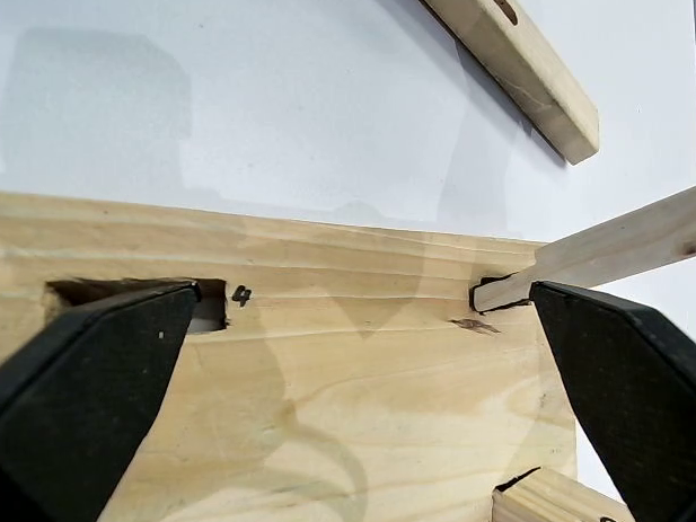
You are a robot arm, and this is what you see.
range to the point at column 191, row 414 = 9.7 centimeters
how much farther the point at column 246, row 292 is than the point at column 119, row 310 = 3.9 centimeters
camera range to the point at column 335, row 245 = 12.2 centimeters
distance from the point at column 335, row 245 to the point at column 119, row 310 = 6.9 centimeters
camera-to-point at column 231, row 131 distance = 12.2 centimeters
